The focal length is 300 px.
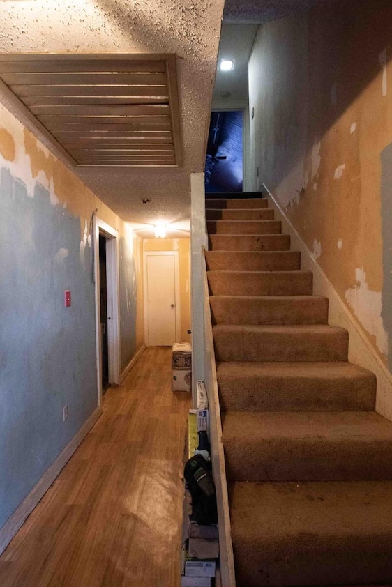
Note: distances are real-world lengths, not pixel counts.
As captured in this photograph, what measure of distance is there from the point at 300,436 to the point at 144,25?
177 cm

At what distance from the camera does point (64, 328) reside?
2263 mm

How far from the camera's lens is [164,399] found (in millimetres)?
3532

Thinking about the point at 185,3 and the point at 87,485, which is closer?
the point at 185,3

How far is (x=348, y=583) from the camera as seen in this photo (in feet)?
3.75

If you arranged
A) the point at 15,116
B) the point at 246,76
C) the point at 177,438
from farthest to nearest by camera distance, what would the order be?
1. the point at 246,76
2. the point at 177,438
3. the point at 15,116

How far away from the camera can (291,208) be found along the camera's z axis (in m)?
2.87

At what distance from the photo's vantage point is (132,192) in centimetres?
290

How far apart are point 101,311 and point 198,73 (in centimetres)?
364

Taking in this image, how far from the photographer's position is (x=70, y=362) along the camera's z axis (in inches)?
93.6

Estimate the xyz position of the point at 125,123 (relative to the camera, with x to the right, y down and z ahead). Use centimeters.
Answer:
(-40, -97, 167)

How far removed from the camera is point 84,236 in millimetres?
2703

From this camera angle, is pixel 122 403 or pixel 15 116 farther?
pixel 122 403

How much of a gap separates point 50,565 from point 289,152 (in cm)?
348

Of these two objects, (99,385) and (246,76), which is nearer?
(99,385)

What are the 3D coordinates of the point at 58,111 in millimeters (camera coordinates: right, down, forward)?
(-738, -975, 1570)

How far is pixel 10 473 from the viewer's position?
1.58 m

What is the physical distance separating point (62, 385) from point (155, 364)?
9.64 feet

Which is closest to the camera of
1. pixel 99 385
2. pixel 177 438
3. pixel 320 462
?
pixel 320 462

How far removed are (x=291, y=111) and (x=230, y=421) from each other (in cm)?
281

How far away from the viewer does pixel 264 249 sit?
2904mm

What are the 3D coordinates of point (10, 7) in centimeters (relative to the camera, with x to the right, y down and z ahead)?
(-62, -96, 97)

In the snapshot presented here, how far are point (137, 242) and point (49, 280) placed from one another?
3921 millimetres
